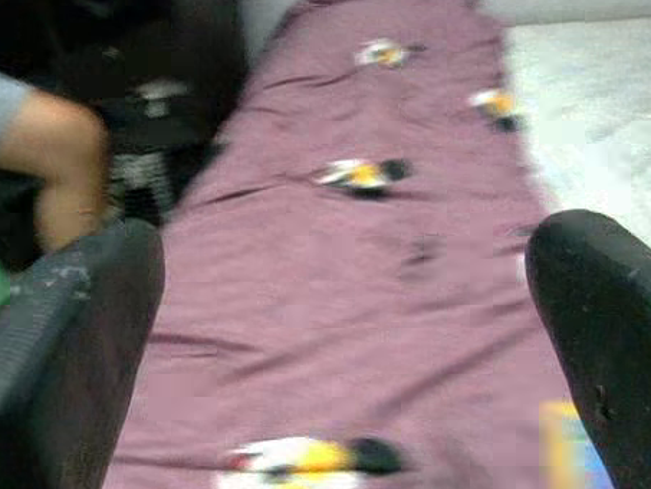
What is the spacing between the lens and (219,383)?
0.517m

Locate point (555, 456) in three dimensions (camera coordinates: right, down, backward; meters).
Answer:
(0.154, 0.143, -0.404)

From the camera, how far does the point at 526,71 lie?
107.5cm

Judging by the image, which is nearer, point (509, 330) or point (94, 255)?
point (94, 255)

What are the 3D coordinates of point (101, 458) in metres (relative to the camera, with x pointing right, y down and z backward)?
(-0.029, 0.028, -0.077)

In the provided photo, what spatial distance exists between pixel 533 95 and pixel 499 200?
37.1 centimetres

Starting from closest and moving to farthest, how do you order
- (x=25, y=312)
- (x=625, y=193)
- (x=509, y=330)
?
(x=25, y=312) → (x=509, y=330) → (x=625, y=193)

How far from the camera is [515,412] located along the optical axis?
1.507 ft

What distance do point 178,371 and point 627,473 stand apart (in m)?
0.499

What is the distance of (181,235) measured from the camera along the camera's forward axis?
74.3 centimetres

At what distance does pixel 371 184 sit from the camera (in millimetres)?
769

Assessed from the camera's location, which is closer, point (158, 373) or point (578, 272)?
point (578, 272)

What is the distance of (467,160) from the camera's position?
0.797m

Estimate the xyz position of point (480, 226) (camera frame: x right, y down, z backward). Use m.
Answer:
(0.174, -0.020, -0.662)

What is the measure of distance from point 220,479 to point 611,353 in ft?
1.328

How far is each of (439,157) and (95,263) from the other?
76.9cm

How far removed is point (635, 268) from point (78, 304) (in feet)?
0.223

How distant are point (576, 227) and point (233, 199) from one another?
2.372ft

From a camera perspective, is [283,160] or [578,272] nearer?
[578,272]

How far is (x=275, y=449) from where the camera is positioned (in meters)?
0.452

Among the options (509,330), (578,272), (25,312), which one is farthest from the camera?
(509,330)

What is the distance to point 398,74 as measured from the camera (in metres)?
1.033

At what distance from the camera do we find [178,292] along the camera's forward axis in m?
0.640
